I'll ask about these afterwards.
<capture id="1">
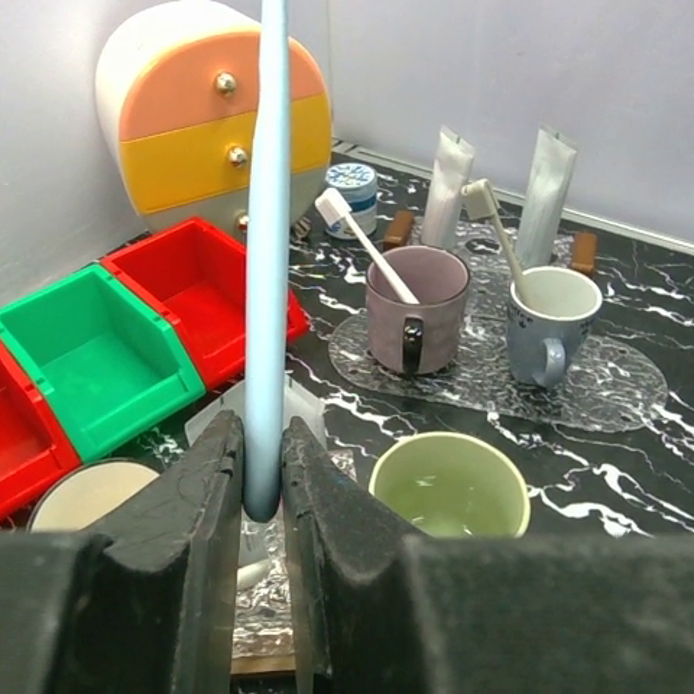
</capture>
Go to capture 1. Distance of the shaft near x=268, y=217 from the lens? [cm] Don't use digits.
fourteen centimetres
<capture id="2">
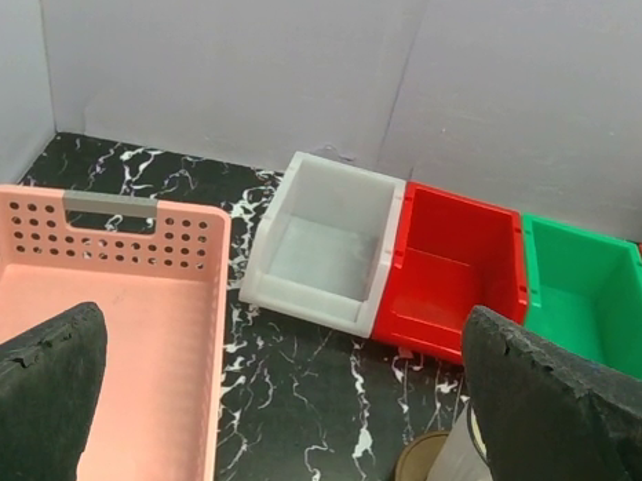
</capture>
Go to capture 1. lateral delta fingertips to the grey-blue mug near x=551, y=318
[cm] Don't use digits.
right by twenty-two centimetres
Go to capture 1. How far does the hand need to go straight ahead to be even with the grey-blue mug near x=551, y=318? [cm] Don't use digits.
twenty-four centimetres
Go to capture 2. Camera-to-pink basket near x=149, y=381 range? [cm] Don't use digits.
forty-eight centimetres
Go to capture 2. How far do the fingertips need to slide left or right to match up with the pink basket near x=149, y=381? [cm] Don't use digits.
left by eleven centimetres
